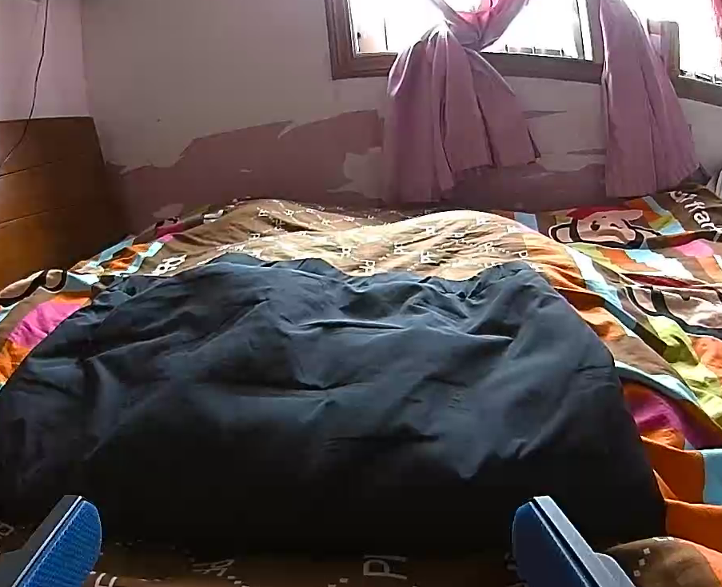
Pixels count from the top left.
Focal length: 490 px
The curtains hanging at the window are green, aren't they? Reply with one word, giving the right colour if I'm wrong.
Pink
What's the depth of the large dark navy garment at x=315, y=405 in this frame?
approximately 0.30 m
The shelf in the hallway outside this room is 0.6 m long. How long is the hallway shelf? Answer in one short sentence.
The hallway shelf is 0.6 m long.
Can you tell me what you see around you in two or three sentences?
I'm looking across a bed covered with a colourful patterned bedspread, with a large piece of dark fabric spread out in front of me. Behind the bed is a wall with patchy paint and windows with curtains. My two blue gripper fingers show at the bottom of the view.
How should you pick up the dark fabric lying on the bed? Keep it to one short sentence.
Pinch a loose fold or edge and lift slowly, so the bedspread doesn't come up with it.
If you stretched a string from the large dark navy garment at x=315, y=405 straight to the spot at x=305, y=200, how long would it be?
approximately 1.41 m
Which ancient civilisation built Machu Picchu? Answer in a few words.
The Inca civilisation
